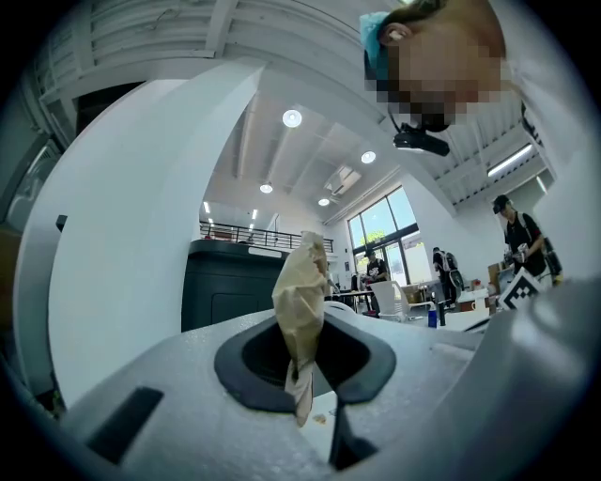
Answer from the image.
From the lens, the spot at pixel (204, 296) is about 14.9 in away.
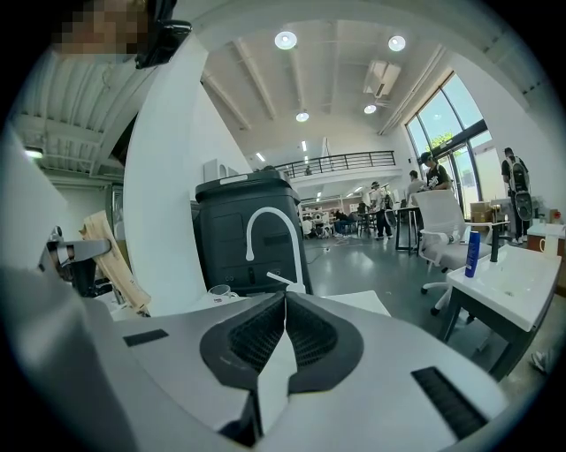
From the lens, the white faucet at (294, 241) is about 13.8 in away.
